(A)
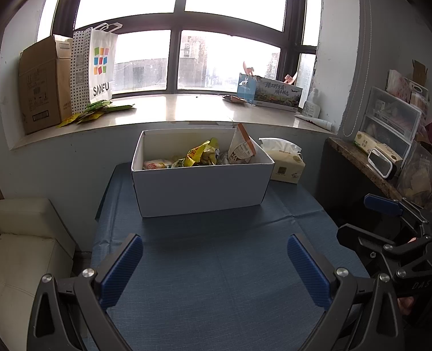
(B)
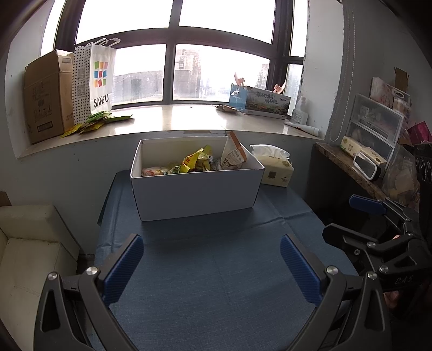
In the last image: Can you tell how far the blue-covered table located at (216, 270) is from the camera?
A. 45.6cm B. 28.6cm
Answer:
B.
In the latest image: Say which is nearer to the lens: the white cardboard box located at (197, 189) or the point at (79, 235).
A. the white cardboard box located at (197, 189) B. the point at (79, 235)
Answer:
A.
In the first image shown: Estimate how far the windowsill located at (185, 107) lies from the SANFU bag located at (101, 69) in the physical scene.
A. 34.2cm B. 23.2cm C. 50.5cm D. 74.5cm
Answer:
C.
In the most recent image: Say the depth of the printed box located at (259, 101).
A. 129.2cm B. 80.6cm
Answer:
B.
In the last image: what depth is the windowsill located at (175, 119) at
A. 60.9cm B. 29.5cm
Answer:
A.
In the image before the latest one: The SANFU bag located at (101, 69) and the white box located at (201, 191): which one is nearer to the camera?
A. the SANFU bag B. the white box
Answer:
B.
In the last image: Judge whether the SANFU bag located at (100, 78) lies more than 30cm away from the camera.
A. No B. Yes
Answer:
B.
